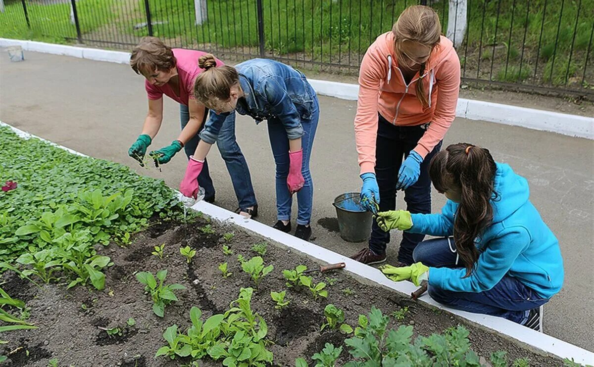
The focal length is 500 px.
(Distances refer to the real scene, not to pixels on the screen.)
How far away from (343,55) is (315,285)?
20.0 feet

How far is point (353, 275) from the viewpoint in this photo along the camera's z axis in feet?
8.11

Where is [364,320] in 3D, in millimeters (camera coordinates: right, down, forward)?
(279, 572, 2064)

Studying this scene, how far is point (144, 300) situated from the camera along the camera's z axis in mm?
2340

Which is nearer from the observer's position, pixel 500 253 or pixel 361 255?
pixel 500 253

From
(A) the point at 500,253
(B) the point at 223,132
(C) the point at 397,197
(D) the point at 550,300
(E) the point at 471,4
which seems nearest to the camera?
(A) the point at 500,253

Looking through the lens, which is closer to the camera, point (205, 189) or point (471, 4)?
point (205, 189)

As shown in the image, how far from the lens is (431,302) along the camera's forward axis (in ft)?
7.34

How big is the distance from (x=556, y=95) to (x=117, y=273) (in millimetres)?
5304

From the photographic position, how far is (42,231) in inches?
106

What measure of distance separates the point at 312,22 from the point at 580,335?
6.74m

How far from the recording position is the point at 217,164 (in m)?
4.67

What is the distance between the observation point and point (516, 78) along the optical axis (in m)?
6.16

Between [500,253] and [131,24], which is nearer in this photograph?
[500,253]

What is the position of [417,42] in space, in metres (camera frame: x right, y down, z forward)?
(0.49, -0.58, 2.03)

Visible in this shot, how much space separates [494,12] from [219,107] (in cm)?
682

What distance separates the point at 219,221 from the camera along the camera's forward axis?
3000 mm

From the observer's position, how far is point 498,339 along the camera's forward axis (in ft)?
6.71

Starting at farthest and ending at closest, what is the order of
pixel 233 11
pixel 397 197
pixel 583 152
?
pixel 233 11
pixel 583 152
pixel 397 197

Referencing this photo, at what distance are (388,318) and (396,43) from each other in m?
1.14

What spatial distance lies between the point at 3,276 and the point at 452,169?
2.26 meters

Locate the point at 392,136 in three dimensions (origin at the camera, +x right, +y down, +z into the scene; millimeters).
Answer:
(509, -251, 2633)

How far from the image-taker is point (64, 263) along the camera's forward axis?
8.02ft
